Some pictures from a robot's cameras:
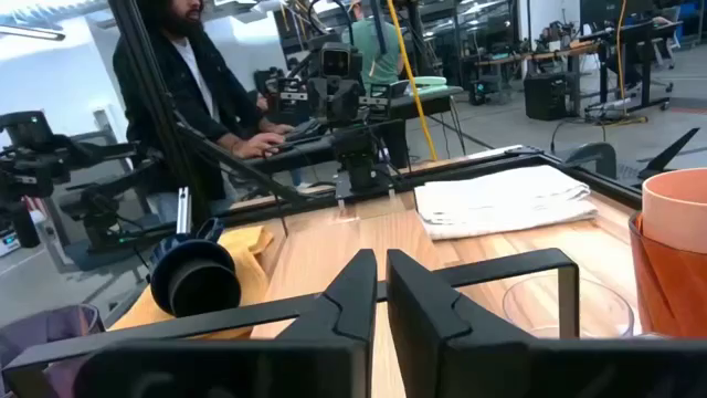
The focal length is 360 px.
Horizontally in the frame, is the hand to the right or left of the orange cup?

left

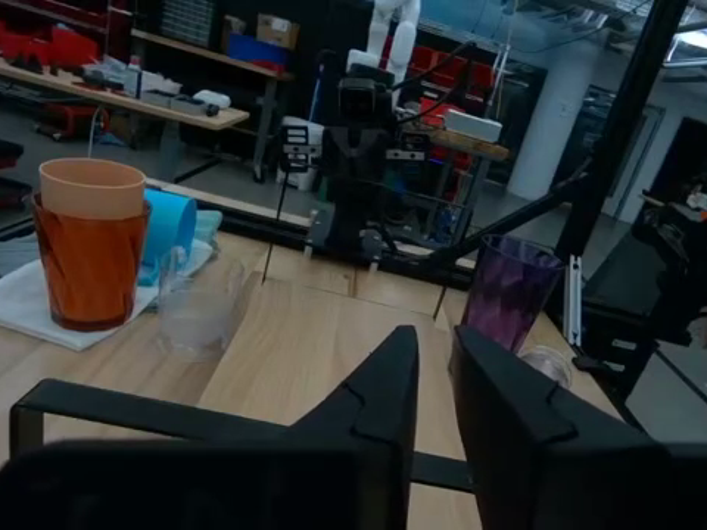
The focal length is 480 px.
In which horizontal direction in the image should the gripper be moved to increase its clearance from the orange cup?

right

